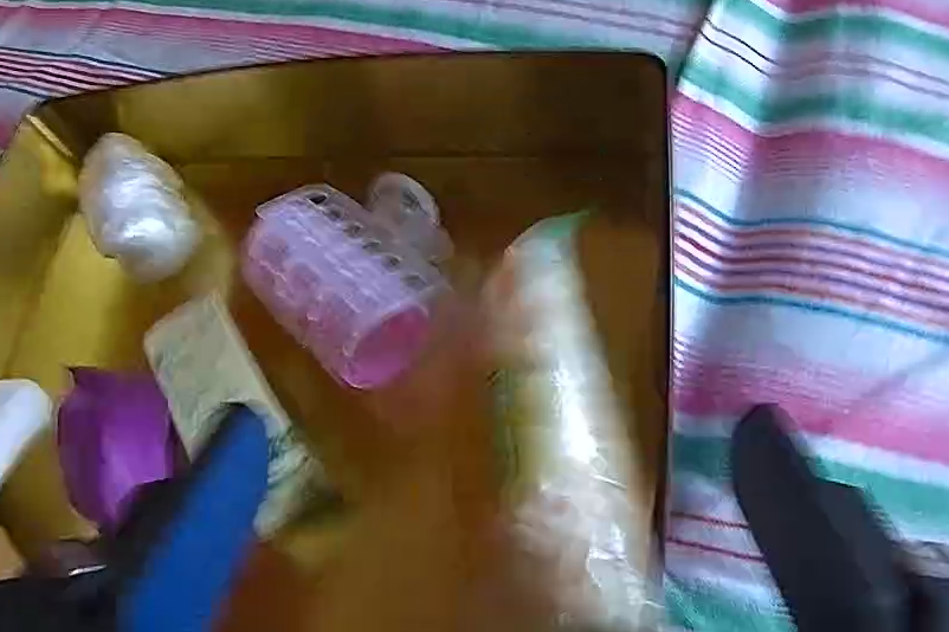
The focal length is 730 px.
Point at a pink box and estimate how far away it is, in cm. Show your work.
Pixel: (349, 297)
Endpoints: (288, 333), (430, 195)
Size in the image = √((430 − 288)² + (333 − 195)²) = 198 px
True size ≈ 6.2 cm
Distance = focal length × true size / size in the image = 730 × 6.2 / 198 = 22.9 cm
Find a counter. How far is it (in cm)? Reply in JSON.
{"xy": [929, 155], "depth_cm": 22.9}
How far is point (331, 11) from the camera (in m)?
0.34
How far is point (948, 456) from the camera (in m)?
0.18
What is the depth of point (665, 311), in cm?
16.6
